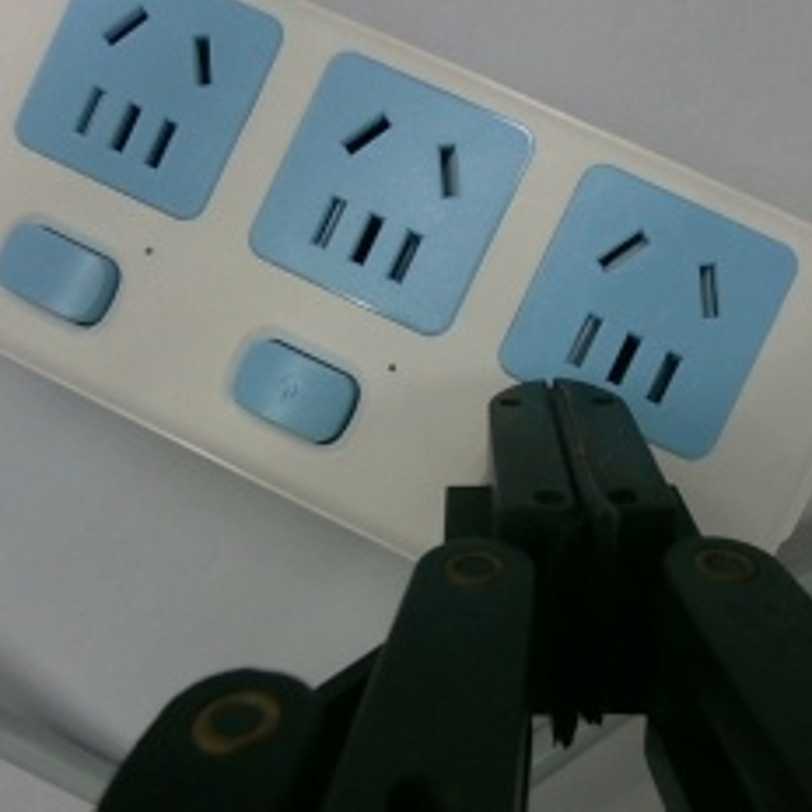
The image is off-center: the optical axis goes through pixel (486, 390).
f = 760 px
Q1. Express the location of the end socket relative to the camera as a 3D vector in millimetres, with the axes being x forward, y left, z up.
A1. [110, -24, 12]

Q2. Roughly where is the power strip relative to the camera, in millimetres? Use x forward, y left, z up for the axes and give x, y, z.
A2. [115, 45, 0]

